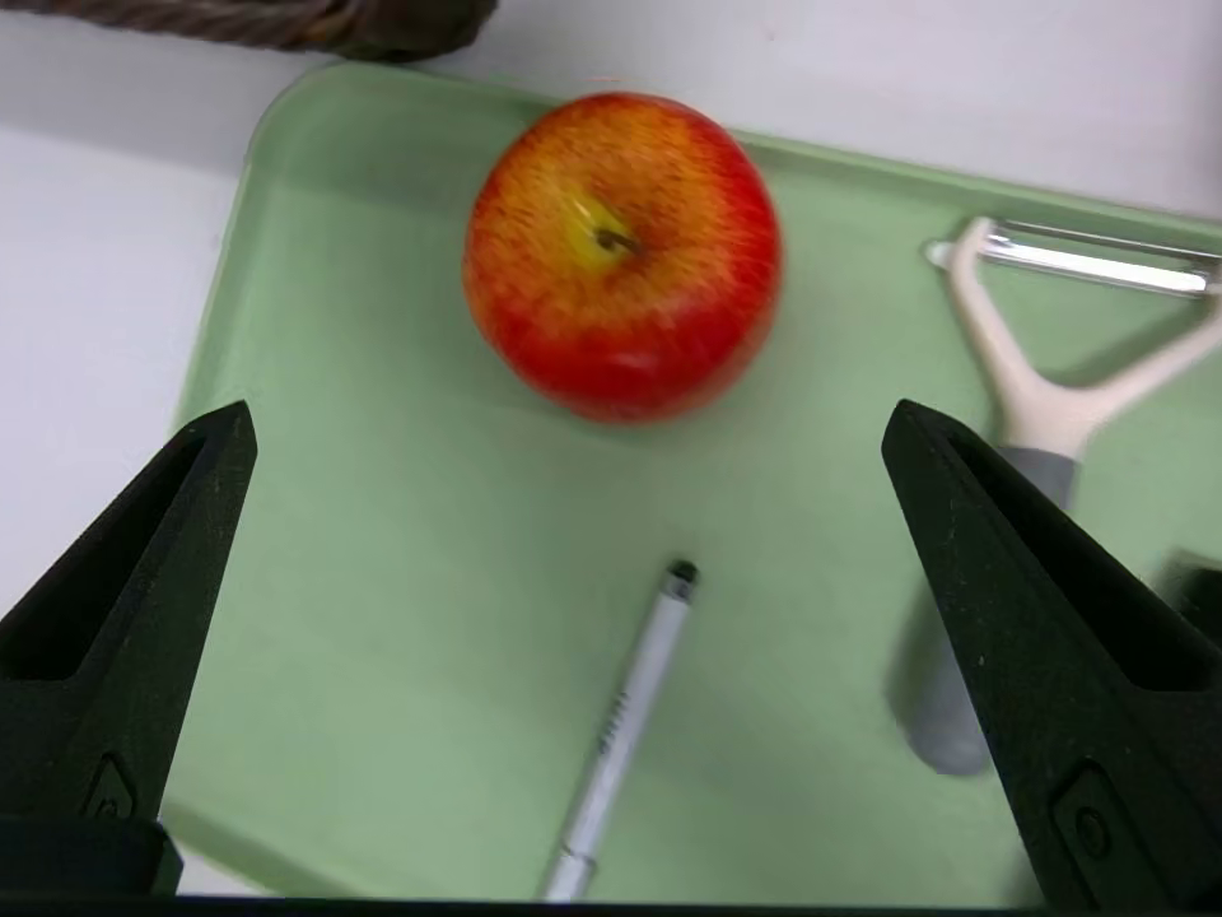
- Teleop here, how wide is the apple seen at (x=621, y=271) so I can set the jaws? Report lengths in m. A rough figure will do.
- 0.08 m.
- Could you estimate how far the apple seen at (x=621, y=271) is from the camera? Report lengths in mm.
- 189 mm.
